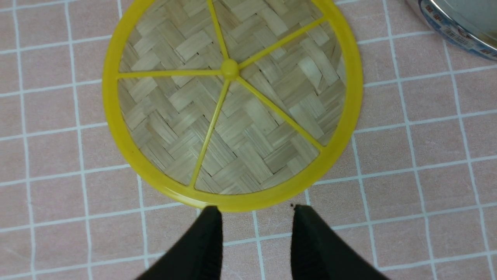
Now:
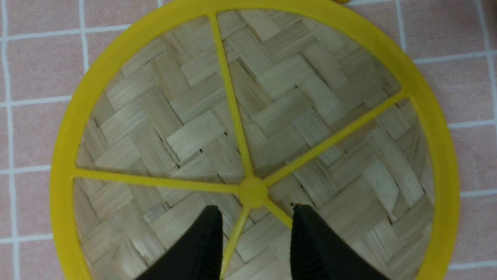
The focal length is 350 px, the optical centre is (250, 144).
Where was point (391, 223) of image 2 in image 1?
[317, 94]
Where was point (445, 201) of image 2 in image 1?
[354, 82]
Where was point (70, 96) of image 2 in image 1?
[110, 34]
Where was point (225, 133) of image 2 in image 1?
[212, 42]
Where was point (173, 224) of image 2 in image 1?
[182, 98]
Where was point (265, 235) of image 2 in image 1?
[239, 100]
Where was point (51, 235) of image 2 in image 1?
[102, 123]
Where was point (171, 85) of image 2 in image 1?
[177, 18]
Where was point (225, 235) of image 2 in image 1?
[215, 103]
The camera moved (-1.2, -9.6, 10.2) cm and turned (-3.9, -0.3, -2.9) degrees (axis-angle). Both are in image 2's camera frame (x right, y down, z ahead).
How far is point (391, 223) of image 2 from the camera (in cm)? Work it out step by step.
Match in image 1: (317, 94)
Lens distortion: small
Corrected for the turn = (317, 94) rotated by (3.9, 0.3, 2.9) degrees = (323, 73)
Parallax in y = 73 - 223 = -150 px
Pixels from centre = 73 - 144 = -71 px
Depth = (focal length × move down - pixels from centre × move ahead) / parallax = (350 × (-9.6) - (-71) × 10.2) / (-150) = (-3360 - (-724.2)) / (-150) = -2635.8 / (-150) = 17.6 cm
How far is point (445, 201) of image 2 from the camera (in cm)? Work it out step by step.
Match in image 1: (354, 82)
Lens distortion: small
Corrected for the turn = (354, 82) rotated by (3.9, 0.3, 2.9) degrees = (361, 62)
Parallax in y = 62 - 201 = -139 px
Pixels from centre = 62 - 144 = -82 px
Depth = (focal length × move down - pixels from centre × move ahead) / parallax = (350 × (-9.6) - (-82) × 10.2) / (-139) = (-3360 - (-836.4)) / (-139) = -2523.6 / (-139) = 18.2 cm
